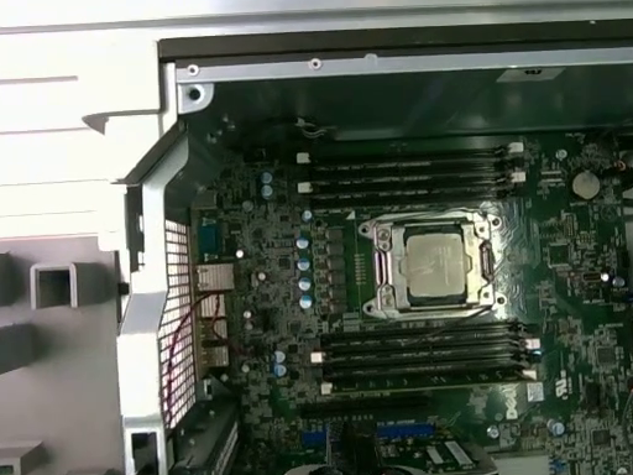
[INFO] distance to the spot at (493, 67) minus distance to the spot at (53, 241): -6.2 inches
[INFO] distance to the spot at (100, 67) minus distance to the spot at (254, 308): -5.7 inches
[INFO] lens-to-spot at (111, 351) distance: 14.0 inches
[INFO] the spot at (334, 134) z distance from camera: 13.3 inches
